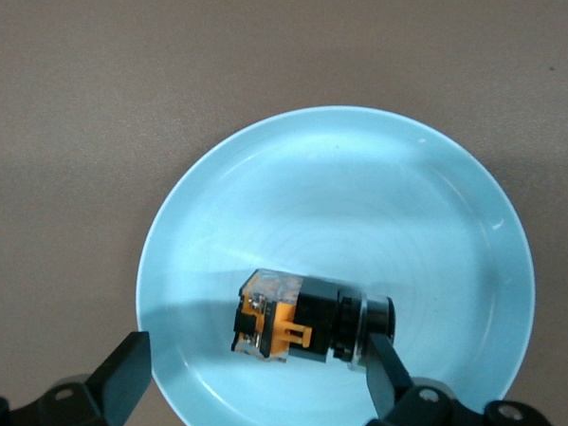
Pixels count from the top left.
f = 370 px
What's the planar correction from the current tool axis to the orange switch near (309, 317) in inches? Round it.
Right 1 inch and up 1 inch
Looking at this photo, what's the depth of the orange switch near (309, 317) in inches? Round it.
6 inches
